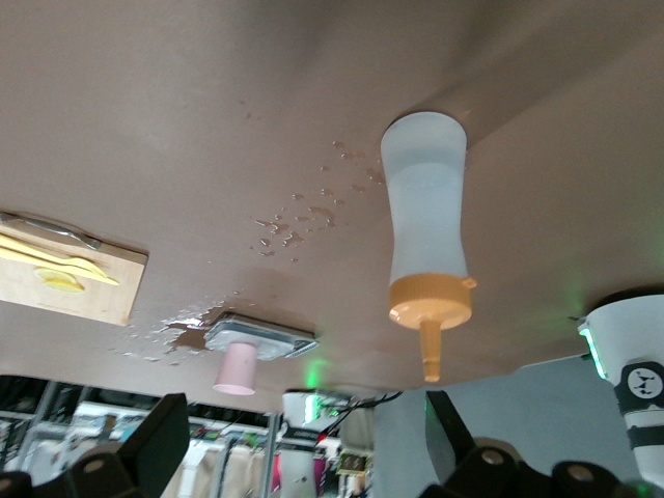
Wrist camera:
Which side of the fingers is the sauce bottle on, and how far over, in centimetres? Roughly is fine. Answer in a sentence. The left-right offset of the sauce bottle with respect to the end effector is 8 cm right.
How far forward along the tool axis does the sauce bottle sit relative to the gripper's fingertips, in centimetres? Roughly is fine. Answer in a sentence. Along the tool axis, the sauce bottle sits beyond the tool tip by 13 cm.
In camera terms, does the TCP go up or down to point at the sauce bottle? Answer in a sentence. From the wrist cam's viewpoint, getting the tool on the sauce bottle means going up.
